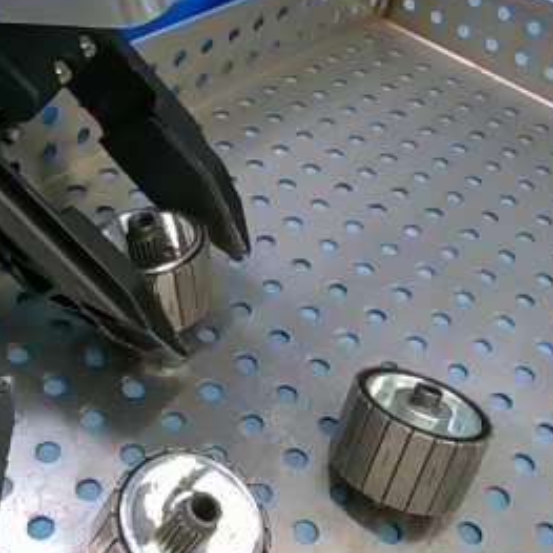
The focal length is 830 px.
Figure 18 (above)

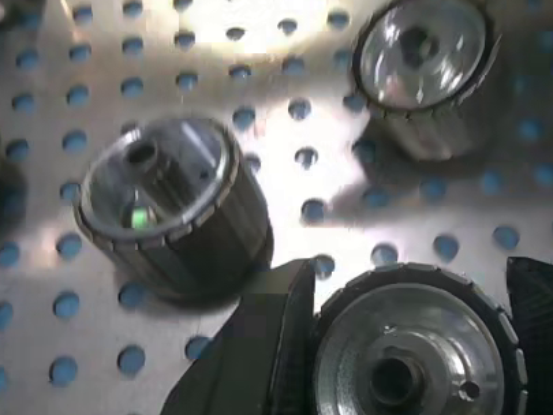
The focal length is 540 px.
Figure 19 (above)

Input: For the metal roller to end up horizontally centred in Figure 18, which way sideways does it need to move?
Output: Left.
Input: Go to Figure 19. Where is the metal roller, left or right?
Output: Left.
